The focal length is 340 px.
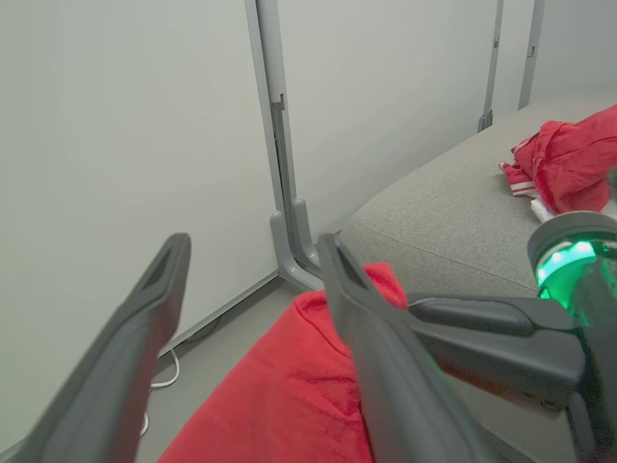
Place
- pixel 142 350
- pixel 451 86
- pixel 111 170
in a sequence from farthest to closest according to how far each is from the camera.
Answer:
pixel 451 86, pixel 111 170, pixel 142 350

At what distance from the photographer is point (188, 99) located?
569 millimetres

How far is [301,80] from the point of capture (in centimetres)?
74.2

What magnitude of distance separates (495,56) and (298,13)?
109.5cm

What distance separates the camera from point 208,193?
0.66m

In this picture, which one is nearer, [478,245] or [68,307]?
[478,245]

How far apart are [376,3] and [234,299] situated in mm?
817

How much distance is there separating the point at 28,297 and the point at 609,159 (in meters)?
0.80

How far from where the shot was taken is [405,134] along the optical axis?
1.12 meters

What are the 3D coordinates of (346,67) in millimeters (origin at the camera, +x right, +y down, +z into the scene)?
(96, -410, 831)

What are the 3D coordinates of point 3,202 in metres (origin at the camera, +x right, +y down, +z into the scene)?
(-0.434, -0.040, 0.413)

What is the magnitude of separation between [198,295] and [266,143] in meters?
0.37

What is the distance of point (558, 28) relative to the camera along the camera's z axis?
3.989 ft

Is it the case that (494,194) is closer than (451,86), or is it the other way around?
(494,194)

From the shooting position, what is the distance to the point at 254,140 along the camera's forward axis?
0.70 meters

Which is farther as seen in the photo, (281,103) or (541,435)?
(281,103)

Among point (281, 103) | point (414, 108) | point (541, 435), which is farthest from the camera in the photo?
point (414, 108)

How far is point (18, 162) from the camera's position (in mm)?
414

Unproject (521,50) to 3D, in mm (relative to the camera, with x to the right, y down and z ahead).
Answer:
(818, -700, 1335)

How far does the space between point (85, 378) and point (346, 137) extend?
916 millimetres

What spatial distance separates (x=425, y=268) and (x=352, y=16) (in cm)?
64.8

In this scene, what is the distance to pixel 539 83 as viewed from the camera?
1.35 meters

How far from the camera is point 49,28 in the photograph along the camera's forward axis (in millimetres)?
392
